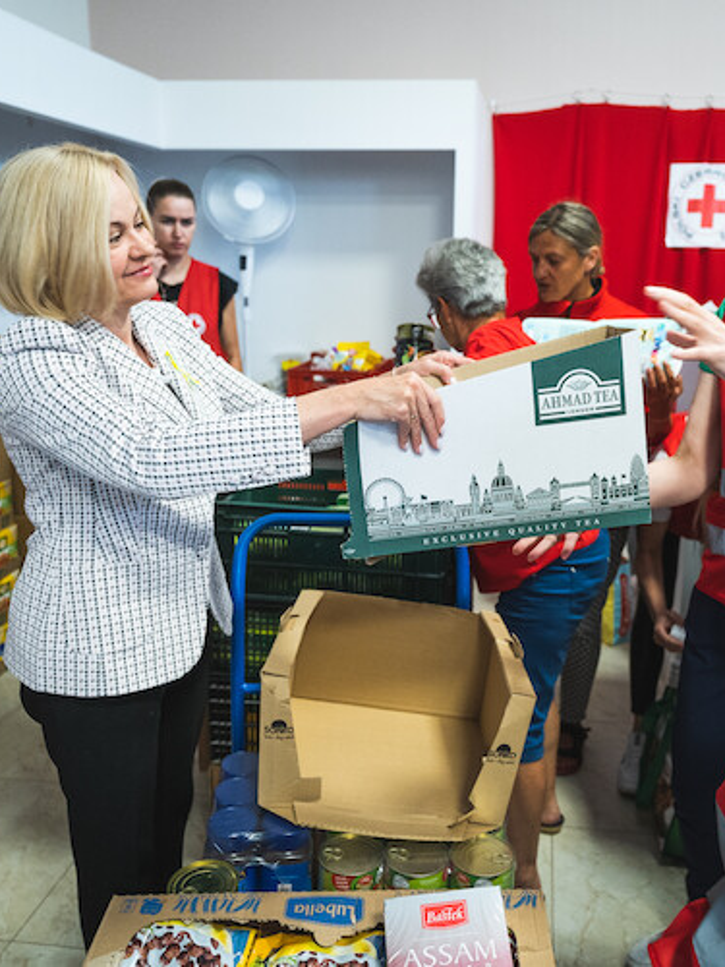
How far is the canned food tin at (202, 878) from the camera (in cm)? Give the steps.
Edge pixels: (168, 881), (239, 879)
True span ≈ 12.5 cm
Span in the image = sqrt((239 - 168)^2 + (881 - 879)^2) = 71 px
Focal length ≈ 900 px
Depth = focal length * true span / span in the image = 900 * 12.5 / 71 = 158.5 cm
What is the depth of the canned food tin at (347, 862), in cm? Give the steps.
Edge pixels: (317, 861), (384, 861)
True span ≈ 12.0 cm
Span in the image = 384 - 317 = 67 px
Depth = focal length * true span / span in the image = 900 * 12.0 / 67 = 161.2 cm
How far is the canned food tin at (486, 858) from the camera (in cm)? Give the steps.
Edge pixels: (448, 862), (515, 862)
True span ≈ 11.8 cm
Span in the image = 515 - 448 = 67 px
Depth = focal length * true span / span in the image = 900 * 11.8 / 67 = 158.5 cm
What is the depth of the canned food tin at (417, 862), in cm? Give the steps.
Edge pixels: (385, 865), (448, 865)
True span ≈ 11.2 cm
Span in the image = 448 - 385 = 63 px
Depth = focal length * true span / span in the image = 900 * 11.2 / 63 = 160.0 cm
